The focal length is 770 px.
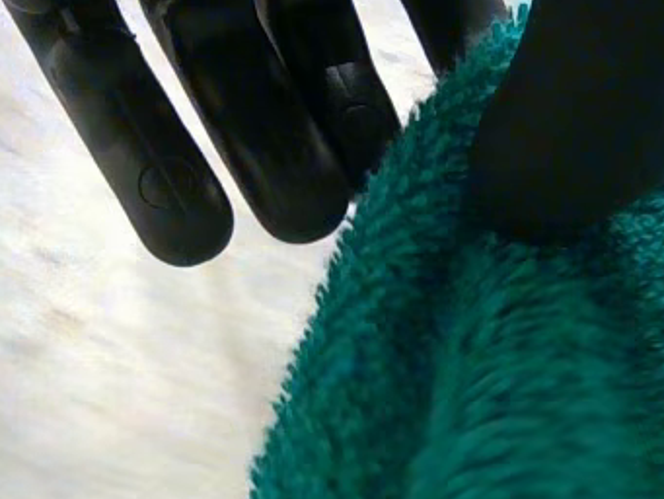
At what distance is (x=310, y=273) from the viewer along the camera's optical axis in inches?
28.26

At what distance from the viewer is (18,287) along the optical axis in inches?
25.56

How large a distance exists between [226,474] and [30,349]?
18.5 cm

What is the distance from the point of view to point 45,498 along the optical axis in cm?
55.8

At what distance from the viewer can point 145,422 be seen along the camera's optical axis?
0.604 meters

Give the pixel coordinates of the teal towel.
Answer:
[639, 460]

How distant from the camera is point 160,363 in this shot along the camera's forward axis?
63.5 cm

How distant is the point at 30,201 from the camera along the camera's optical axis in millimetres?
699

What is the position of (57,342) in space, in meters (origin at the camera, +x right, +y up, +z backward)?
(-0.218, -0.074, -0.627)

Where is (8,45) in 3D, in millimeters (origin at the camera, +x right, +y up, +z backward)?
(-327, 207, -800)

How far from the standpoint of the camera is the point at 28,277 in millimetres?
655

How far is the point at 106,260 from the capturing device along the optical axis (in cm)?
68.0
